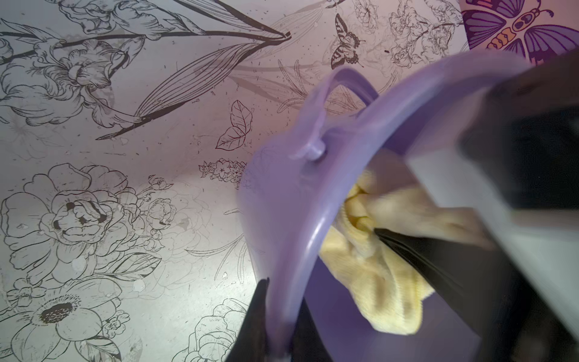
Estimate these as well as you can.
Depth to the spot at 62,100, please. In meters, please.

~0.202 m

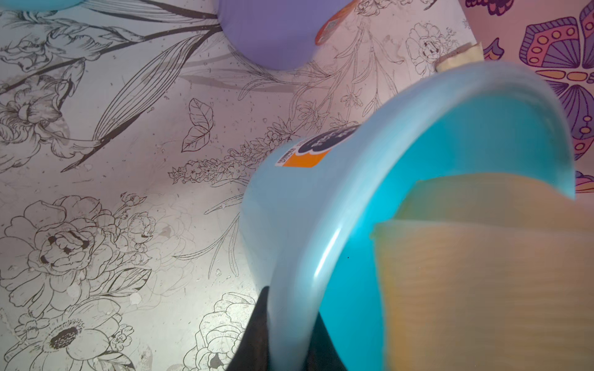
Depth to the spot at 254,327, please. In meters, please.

~0.071 m

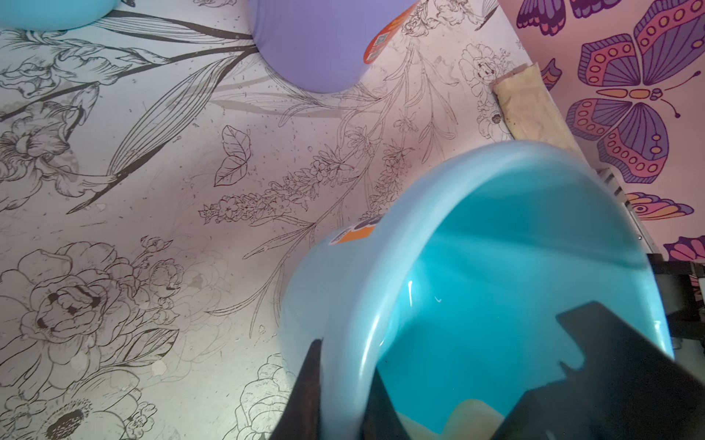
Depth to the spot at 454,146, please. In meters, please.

~0.371 m

